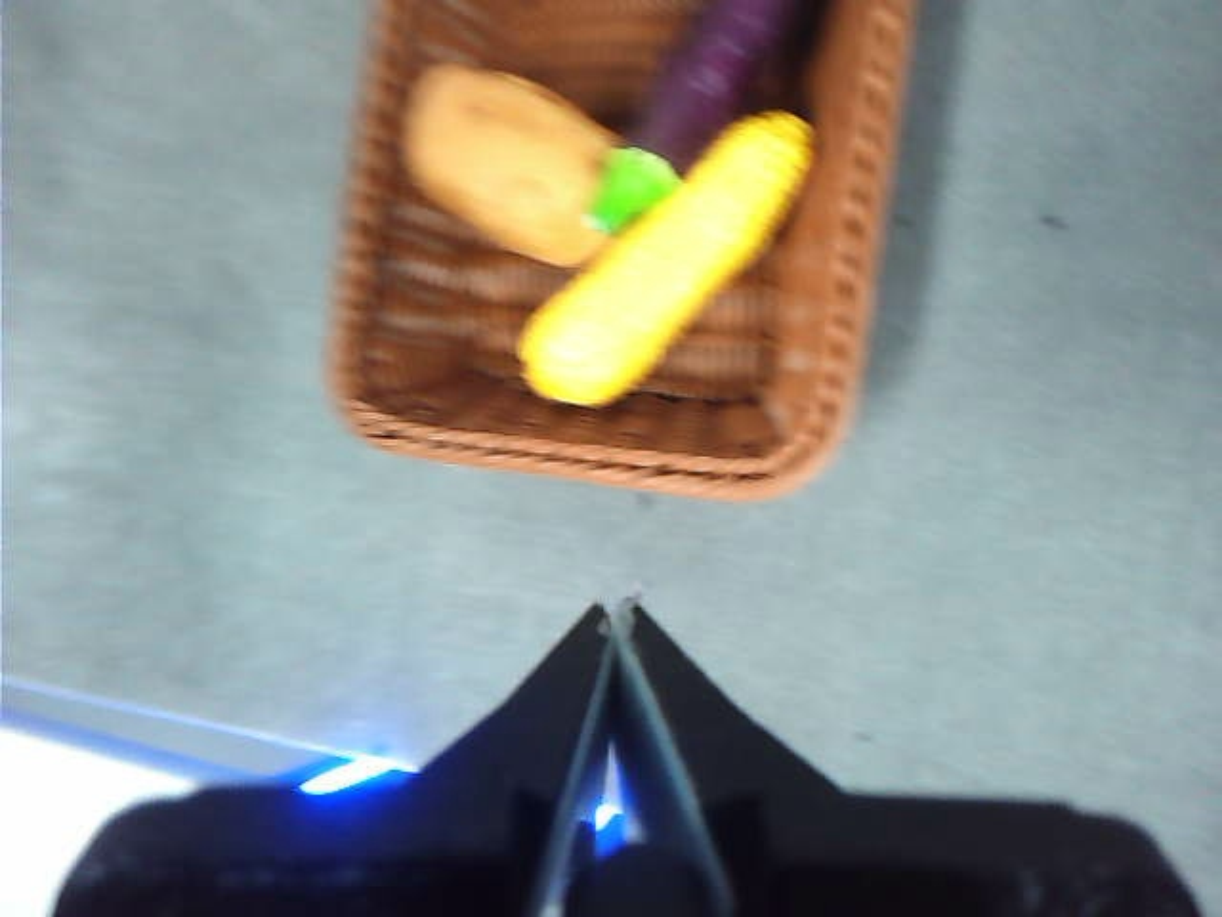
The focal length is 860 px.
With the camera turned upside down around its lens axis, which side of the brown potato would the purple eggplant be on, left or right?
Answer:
left
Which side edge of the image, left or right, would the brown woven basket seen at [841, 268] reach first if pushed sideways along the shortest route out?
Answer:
right
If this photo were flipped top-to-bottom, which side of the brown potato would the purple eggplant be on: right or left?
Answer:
right
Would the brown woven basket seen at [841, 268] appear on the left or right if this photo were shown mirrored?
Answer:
left
